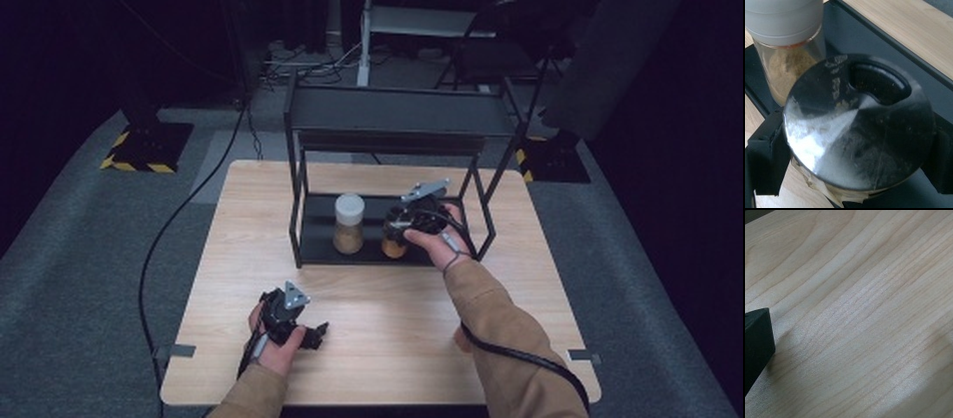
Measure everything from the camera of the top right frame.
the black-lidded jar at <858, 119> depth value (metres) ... 0.071
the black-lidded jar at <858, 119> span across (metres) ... 0.056
